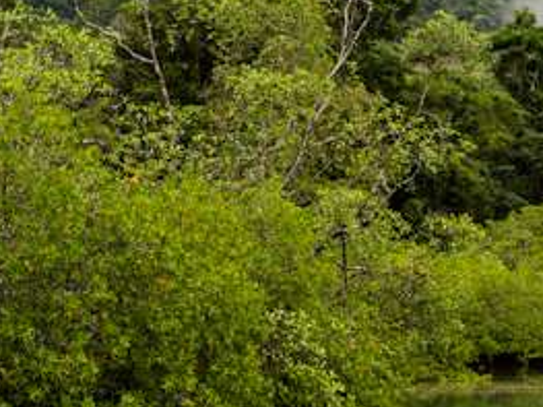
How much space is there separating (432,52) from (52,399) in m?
34.0

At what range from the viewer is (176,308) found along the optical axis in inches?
618

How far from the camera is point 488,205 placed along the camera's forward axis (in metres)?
52.6

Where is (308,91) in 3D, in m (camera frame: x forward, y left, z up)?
(25.65, -0.74, 2.24)

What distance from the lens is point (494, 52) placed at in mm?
67418

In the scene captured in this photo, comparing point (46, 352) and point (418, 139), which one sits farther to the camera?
point (418, 139)

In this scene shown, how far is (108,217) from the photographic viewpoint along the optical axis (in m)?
15.3

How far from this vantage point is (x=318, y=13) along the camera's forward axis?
29251mm

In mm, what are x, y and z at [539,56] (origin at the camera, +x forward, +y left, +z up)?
(65962, -13723, 7525)

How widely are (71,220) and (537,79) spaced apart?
5498 centimetres

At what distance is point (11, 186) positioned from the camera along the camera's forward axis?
558 inches

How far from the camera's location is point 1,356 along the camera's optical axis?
13982 mm

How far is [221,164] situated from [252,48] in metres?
7.52

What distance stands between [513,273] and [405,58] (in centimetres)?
1060

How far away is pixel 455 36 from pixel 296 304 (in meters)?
24.6

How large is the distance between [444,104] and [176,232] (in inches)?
1519

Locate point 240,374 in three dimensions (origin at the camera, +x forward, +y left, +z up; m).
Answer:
(16.92, 0.41, -2.24)

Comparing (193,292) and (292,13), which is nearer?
(193,292)

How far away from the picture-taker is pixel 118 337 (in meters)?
15.2

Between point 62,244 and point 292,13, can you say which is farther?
point 292,13

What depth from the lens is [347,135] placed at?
87.6 ft

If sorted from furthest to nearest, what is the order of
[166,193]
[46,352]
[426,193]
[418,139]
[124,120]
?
1. [426,193]
2. [418,139]
3. [124,120]
4. [166,193]
5. [46,352]

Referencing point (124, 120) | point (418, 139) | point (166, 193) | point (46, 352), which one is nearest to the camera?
point (46, 352)
